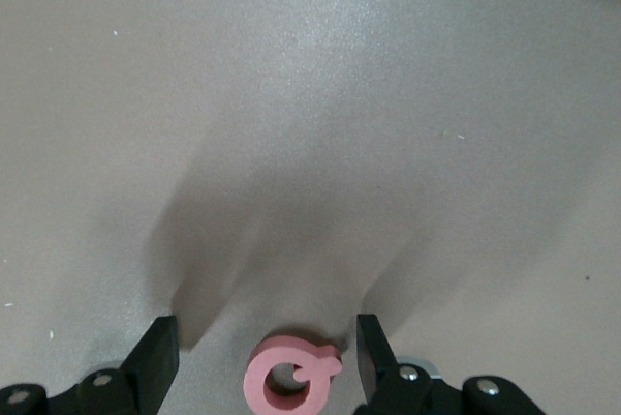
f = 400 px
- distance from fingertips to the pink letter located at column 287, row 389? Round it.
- Looks like 1 in.
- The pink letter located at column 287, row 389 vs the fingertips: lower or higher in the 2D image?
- In the 2D image, the pink letter located at column 287, row 389 appears lower than the fingertips.
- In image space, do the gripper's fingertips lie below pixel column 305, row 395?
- No.
